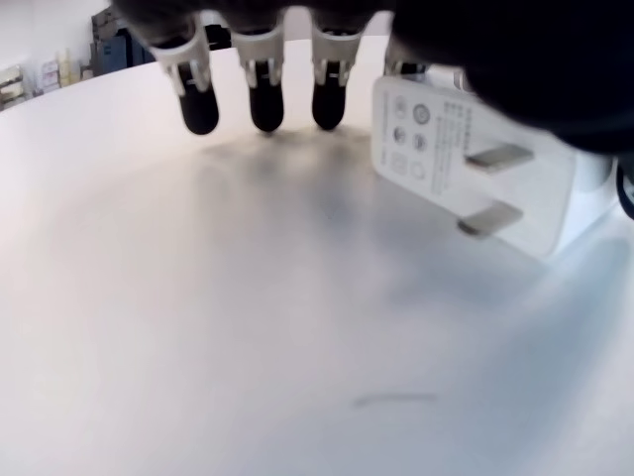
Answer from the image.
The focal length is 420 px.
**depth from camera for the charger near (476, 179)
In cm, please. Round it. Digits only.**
10

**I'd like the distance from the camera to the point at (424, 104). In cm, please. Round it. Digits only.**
10

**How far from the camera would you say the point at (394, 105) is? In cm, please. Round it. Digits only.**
11

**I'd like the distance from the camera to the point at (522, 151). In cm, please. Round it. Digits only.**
8

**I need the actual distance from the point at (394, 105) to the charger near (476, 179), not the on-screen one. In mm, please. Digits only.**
33

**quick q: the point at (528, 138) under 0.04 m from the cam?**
No

